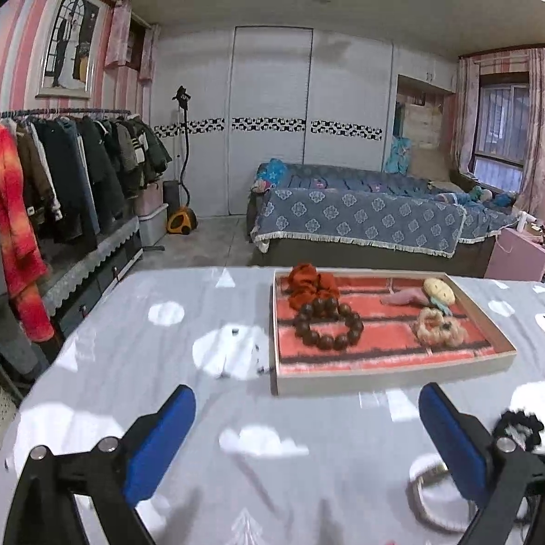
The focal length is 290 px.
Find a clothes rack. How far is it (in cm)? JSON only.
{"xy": [124, 111], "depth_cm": 164.4}
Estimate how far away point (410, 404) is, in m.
0.29
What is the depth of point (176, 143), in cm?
285.4
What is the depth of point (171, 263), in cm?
229.5
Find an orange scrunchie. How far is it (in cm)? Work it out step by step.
Location: (308, 284)
Endpoints: (290, 289), (333, 276)
Size in the image = √((333 - 290)² + (289 - 276)²) = 45 px
Real size ≈ 7.4 cm
Depth = focal length · real size / size in the image = 290 · 7.4 / 45 = 47.7 cm
